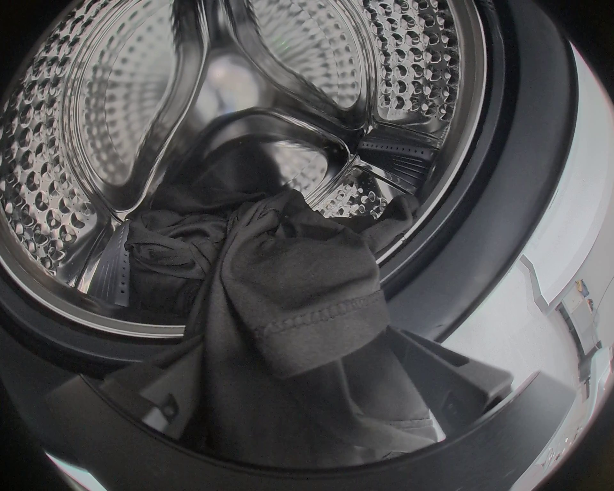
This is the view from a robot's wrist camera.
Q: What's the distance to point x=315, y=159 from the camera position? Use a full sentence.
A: From the viewpoint of this photo, point x=315, y=159 is 10.9 inches away.
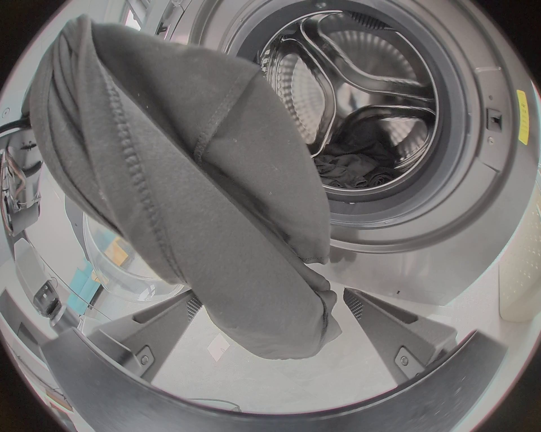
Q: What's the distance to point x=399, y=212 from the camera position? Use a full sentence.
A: From the viewpoint of this photo, point x=399, y=212 is 6.2 inches away.
